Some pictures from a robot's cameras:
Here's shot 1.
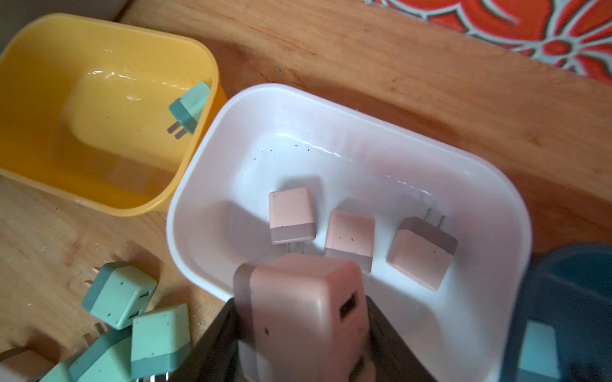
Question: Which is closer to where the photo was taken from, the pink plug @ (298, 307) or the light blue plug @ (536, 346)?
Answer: the pink plug

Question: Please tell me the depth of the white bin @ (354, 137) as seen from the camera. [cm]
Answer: 19.7 centimetres

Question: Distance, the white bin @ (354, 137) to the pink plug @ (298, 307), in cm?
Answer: 16.1 centimetres

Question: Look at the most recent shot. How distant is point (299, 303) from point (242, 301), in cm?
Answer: 2.4 centimetres

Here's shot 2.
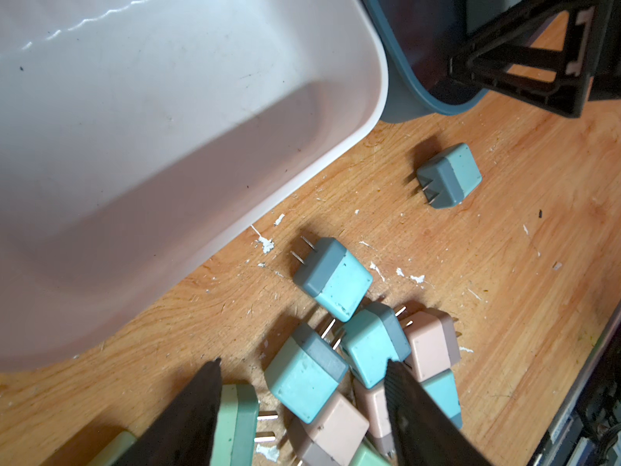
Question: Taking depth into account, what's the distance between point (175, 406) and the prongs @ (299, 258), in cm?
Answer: 12.4 centimetres

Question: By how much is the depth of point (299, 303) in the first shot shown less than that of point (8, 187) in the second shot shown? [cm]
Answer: 7.2 centimetres

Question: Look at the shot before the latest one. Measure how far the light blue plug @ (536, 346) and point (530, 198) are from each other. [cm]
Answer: 12.2 centimetres

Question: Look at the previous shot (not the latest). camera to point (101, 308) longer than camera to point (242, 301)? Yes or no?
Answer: yes

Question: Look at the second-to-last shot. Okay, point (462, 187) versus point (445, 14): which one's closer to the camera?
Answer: point (462, 187)

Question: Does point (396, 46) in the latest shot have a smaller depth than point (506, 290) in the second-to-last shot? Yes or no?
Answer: no

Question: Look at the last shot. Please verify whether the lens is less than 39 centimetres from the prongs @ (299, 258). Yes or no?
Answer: yes

